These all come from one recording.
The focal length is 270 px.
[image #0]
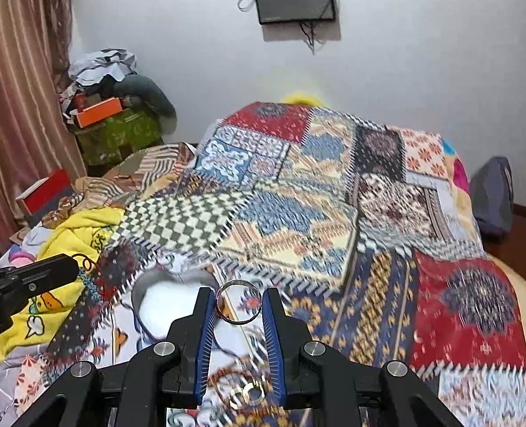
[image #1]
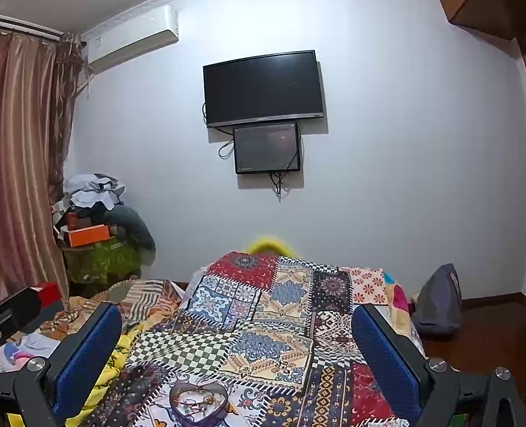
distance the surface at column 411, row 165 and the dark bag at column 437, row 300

80 centimeters.

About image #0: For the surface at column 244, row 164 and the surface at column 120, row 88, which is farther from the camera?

The surface at column 120, row 88.

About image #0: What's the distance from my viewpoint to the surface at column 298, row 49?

123 centimeters.

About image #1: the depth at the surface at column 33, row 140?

144 centimeters.

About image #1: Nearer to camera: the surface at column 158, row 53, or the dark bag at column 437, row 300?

The dark bag at column 437, row 300.

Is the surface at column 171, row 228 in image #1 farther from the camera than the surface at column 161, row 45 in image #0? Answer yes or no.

Yes.

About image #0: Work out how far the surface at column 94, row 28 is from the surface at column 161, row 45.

69 centimeters.

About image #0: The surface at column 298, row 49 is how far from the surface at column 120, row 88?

102 centimeters.

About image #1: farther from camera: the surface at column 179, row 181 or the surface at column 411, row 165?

The surface at column 179, row 181.

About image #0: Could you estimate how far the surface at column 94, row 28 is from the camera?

140 centimeters.

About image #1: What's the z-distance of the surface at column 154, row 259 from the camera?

191 centimeters.

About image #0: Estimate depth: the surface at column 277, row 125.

74 centimeters.

